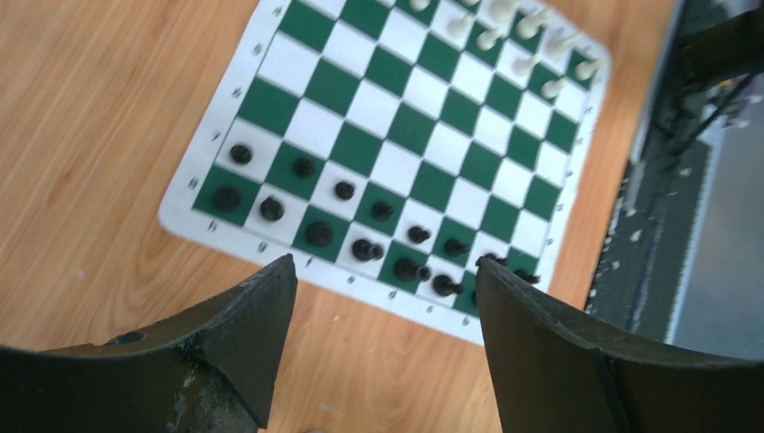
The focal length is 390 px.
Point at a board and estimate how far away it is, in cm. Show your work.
Pixel: (369, 101)
Endpoints: (226, 70), (575, 197)
Span in pixels = √((575 − 226)² + (197 − 70)²) = 371 px
Actual span ≈ 33.8 cm
Distance from the camera = focal length × actual span / span in pixels = 390 × 33.8 / 371 = 35.5 cm
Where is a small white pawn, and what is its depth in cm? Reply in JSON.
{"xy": [529, 24], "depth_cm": 37.7}
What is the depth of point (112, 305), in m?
0.256
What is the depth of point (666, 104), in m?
0.441
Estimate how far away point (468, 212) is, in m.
0.351
